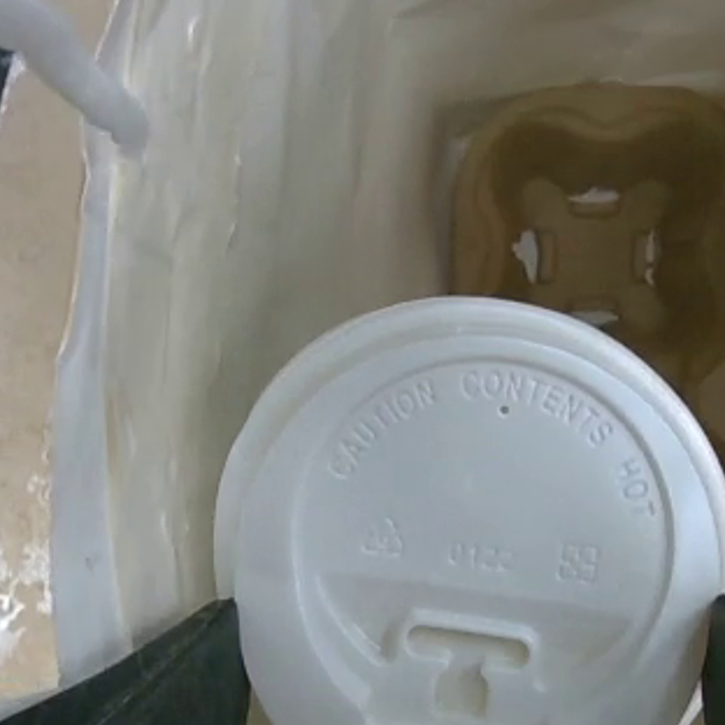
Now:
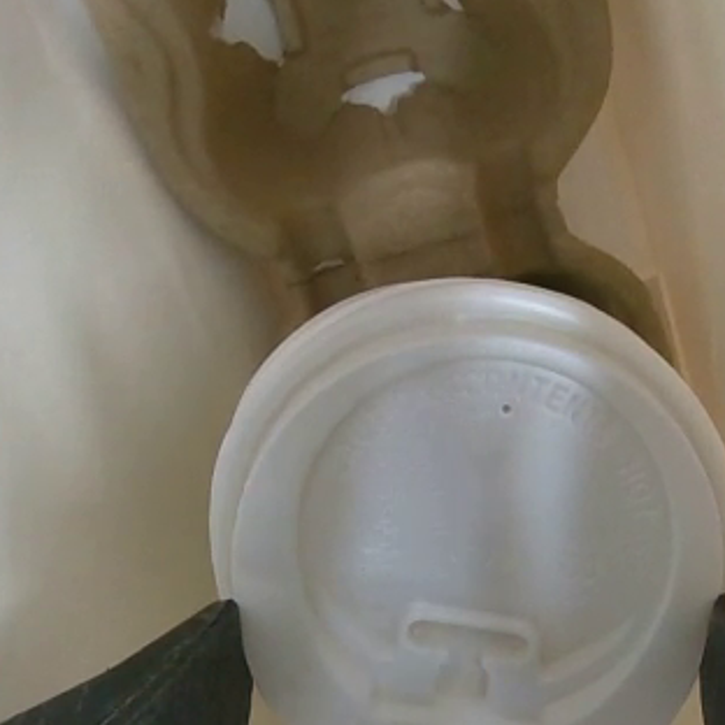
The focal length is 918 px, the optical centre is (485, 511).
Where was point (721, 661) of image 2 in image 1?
on the gripper
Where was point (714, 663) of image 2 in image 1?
on the gripper
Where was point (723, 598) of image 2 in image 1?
on the gripper
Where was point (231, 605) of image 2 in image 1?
on the gripper
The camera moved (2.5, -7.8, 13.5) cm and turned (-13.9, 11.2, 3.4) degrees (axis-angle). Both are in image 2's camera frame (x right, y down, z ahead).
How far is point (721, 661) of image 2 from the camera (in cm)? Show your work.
Same point in image 1: it moves with the camera, so can't triangulate
Estimated depth ≈ 13.2 cm
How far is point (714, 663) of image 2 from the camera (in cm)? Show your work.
Same point in image 1: it moves with the camera, so can't triangulate
Estimated depth ≈ 13.5 cm
